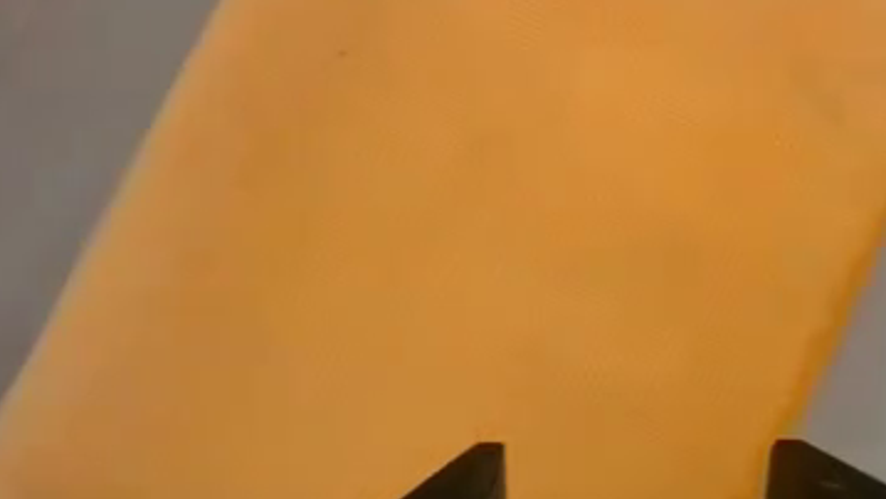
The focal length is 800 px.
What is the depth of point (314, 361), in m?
0.178
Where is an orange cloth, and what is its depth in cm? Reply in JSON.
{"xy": [549, 127], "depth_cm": 18.4}
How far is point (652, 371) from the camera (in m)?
0.179
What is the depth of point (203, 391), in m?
0.177
